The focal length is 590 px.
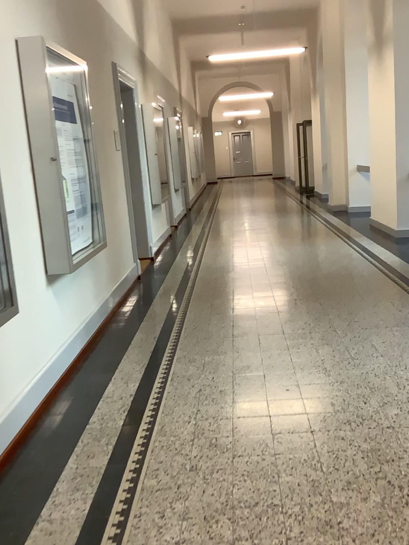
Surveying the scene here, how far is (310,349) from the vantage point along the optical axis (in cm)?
416

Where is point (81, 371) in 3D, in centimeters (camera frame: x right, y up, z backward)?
(-85, -68, -414)

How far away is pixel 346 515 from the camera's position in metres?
2.32

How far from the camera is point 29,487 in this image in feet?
8.92

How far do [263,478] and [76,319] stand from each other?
7.37ft

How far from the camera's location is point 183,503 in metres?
2.50

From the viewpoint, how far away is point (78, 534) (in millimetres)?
2362

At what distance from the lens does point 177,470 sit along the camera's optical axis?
275 centimetres

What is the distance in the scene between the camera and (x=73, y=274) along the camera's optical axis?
437 centimetres

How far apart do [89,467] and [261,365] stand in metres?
1.45

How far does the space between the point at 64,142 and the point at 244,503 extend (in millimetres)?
2787

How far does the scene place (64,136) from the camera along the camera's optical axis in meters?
4.18

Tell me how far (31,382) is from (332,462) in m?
1.74

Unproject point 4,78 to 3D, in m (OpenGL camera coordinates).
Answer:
(-1.14, 1.11, -3.36)

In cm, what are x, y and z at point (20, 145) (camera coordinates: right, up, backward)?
(-108, 75, -348)

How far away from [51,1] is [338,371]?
3.36 m

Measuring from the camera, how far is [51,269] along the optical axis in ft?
12.5

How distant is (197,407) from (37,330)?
1.07m
